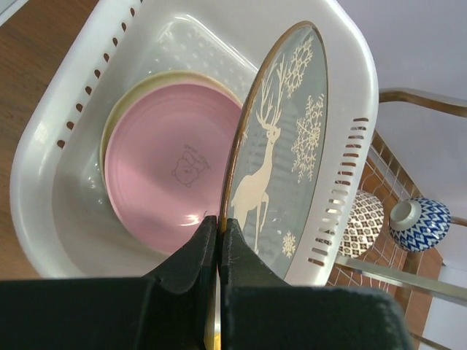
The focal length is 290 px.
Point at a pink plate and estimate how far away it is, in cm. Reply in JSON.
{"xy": [171, 141], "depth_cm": 33.4}
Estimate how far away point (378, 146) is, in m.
0.55
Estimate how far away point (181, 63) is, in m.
0.35
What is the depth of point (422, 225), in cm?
52.0
